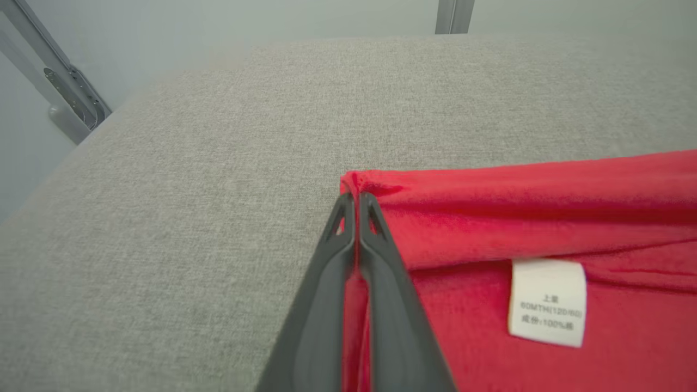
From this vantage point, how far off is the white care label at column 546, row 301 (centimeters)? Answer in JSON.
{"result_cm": 10.0}
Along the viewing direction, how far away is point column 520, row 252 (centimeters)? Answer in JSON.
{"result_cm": 11.2}
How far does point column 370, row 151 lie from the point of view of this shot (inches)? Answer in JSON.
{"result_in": 6.7}
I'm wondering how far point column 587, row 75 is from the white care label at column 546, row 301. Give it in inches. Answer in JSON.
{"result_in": 8.4}
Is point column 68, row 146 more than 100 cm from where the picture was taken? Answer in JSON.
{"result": false}
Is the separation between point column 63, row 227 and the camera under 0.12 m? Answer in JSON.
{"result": false}
